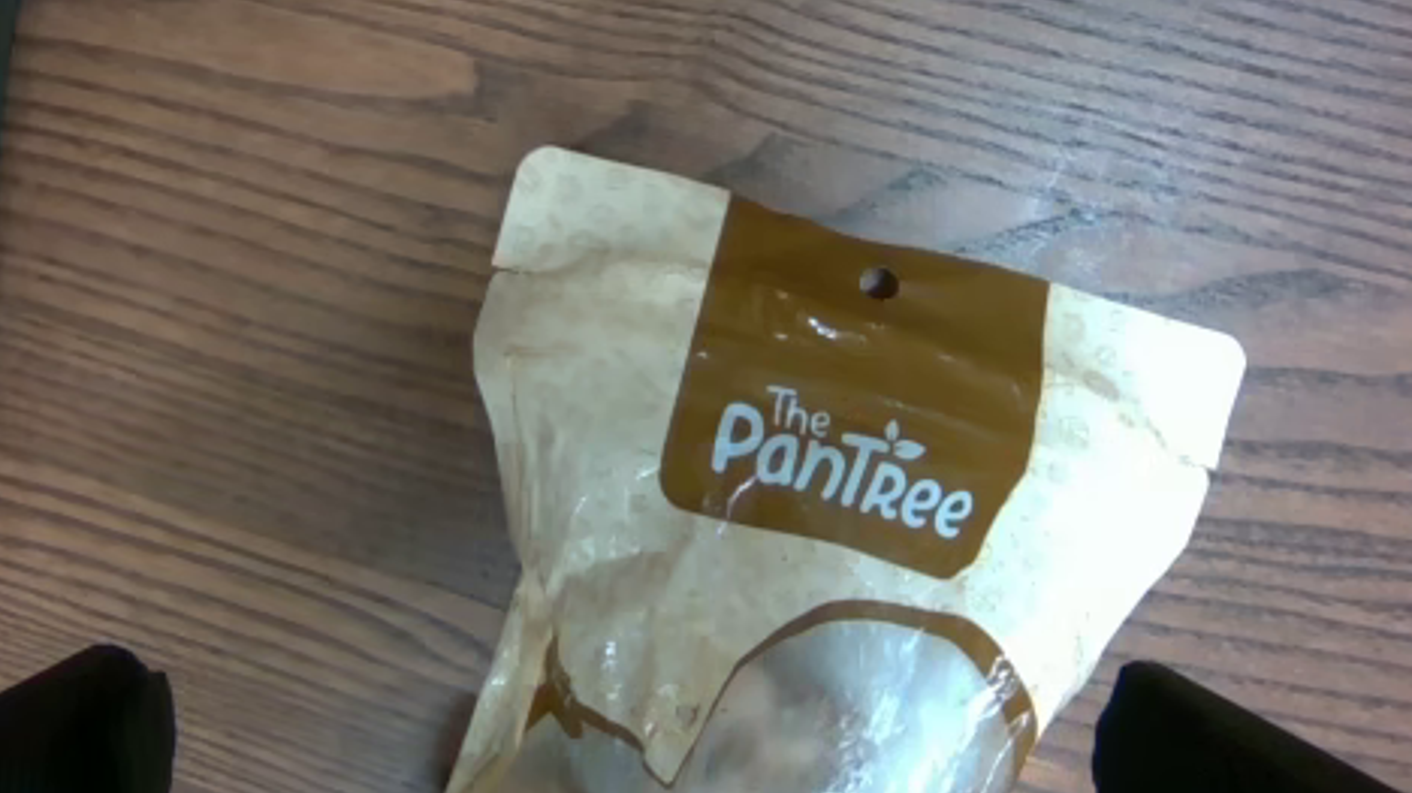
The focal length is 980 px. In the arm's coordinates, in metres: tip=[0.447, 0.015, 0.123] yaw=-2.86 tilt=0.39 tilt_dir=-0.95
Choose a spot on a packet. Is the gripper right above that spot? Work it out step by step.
Packet: at (864, 447)
Going straight down, the gripper lands at: (681, 500)
Offset right in the image ≈ 0.034 m
Offset up in the image ≈ 0.010 m
Image right, in the arm's axes = (cos(yaw), sin(yaw)) = (cos(-2.86), sin(-2.86)) = (-0.961, -0.278)
Image up, in the arm's axes = (-sin(yaw), cos(yaw)) = (0.278, -0.961)
Move = offset right * image right + offset up * image up = 0.034 * (-0.961, -0.278) + 0.010 * (0.278, -0.961) = (-0.030, -0.019) m
Target = tip + move = (0.447, 0.015) + (-0.030, -0.019) = (0.417, -0.004) m
Distance to move = sqrt((-0.030)^2 + (-0.019)^2) = 0.036 m
Lined up (within 0.02 m)? 0.036 >= 0.02, so no
